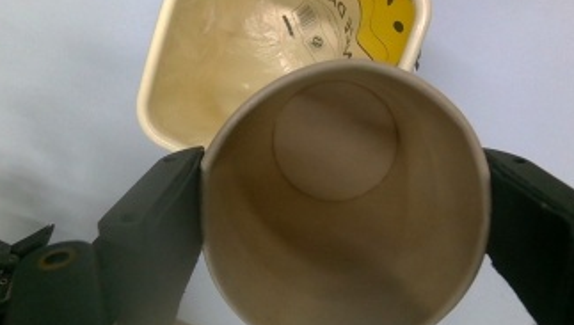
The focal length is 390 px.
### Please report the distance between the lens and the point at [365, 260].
The depth is 113 mm.

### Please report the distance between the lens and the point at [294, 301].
The depth is 96 mm.

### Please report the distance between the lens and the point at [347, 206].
The depth is 159 mm.

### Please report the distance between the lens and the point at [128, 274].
The depth is 65 mm.

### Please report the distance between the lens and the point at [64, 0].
The depth is 389 mm.

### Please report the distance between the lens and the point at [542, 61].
The depth is 350 mm.

